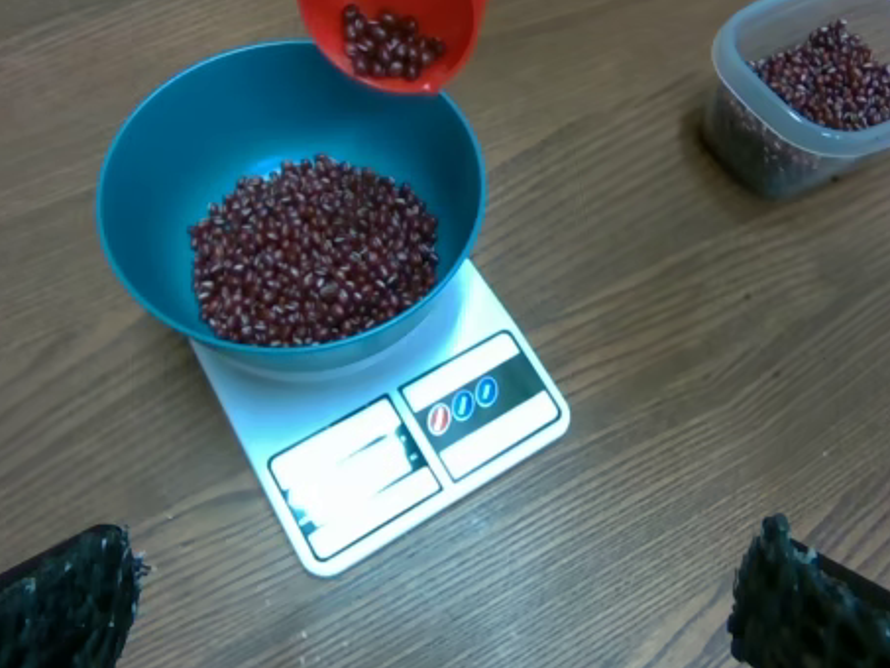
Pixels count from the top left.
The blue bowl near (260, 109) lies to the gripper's left.
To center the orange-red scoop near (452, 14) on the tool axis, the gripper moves 0.2cm to the right and 7.5cm up.
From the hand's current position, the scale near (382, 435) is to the left.
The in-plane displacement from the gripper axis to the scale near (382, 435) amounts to 3.2cm to the left and 11.0cm down.
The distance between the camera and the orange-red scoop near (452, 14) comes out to 21.6cm.
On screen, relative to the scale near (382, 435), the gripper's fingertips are lower.
